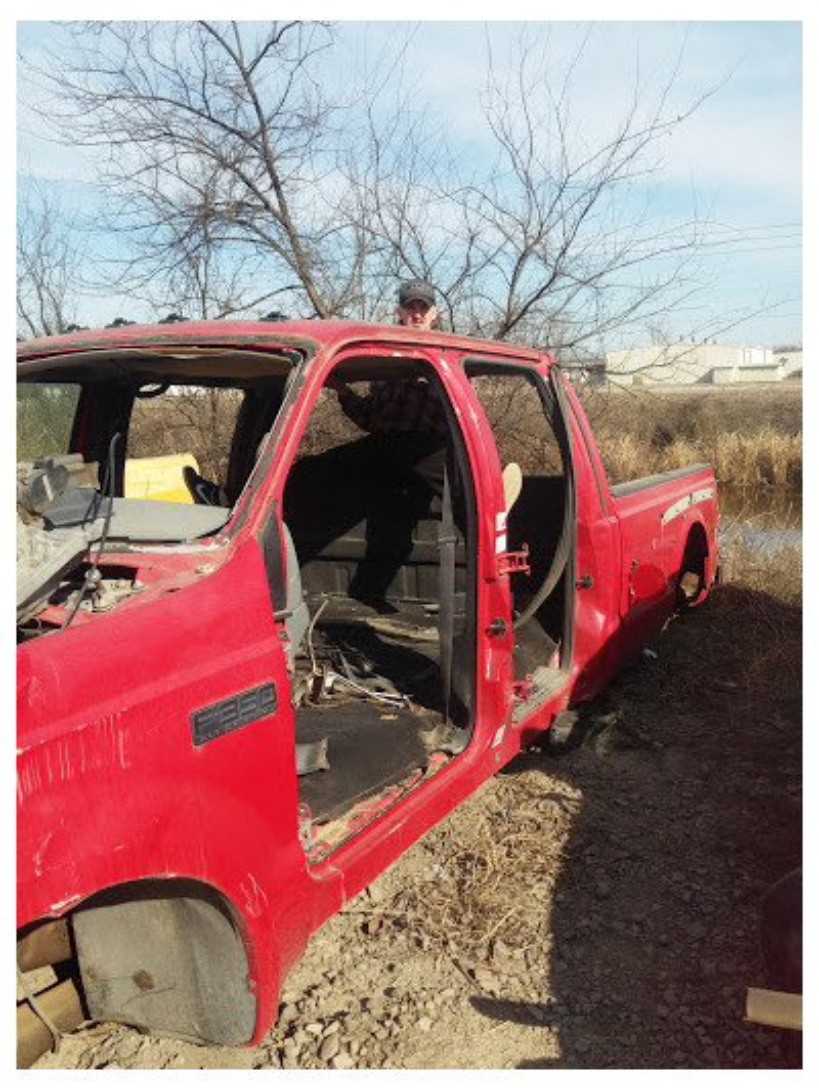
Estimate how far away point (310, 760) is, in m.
3.088
